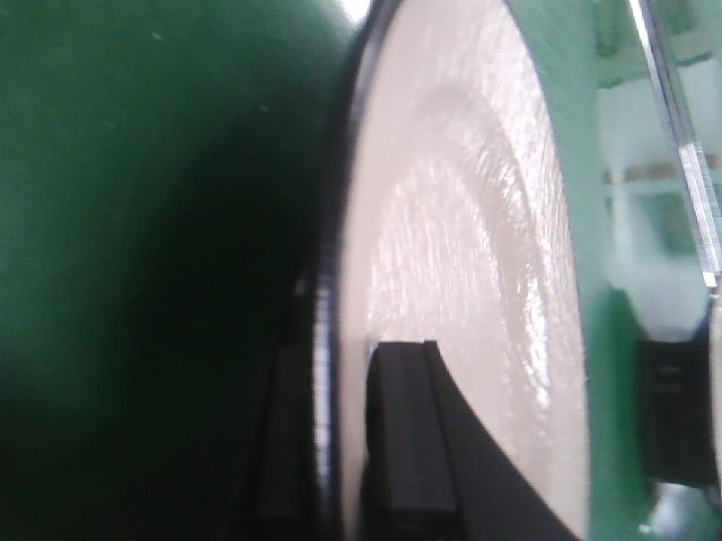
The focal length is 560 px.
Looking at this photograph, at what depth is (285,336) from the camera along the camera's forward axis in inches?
6.45

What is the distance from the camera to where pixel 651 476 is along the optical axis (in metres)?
0.418

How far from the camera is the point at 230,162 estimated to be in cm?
16.5

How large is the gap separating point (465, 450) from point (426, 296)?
9.8 cm

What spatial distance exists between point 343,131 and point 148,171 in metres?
0.072

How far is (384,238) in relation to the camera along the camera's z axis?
0.153m

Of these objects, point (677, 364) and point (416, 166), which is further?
point (677, 364)

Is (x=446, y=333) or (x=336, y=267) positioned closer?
(x=336, y=267)

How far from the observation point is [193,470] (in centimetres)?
6.7

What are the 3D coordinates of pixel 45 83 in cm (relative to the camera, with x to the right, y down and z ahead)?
(-6.7, -3.6, 12.5)

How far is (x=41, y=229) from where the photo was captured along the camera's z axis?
0.122 meters

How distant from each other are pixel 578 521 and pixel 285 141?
0.194 metres

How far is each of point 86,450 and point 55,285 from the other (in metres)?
0.038

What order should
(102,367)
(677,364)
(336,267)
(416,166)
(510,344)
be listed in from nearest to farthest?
1. (336,267)
2. (102,367)
3. (416,166)
4. (510,344)
5. (677,364)

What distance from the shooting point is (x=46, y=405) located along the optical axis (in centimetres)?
12.1

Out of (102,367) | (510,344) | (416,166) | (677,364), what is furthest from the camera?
(677,364)

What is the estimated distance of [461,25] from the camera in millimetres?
156

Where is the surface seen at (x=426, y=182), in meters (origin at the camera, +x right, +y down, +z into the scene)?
(0.025, -0.019, 0.171)

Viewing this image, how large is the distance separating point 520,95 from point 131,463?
0.173 m

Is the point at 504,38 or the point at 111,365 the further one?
the point at 504,38

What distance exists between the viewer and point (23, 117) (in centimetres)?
12.1

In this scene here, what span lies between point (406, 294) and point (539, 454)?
10.4 centimetres

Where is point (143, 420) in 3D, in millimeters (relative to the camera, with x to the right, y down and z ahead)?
(-50, 44, 138)
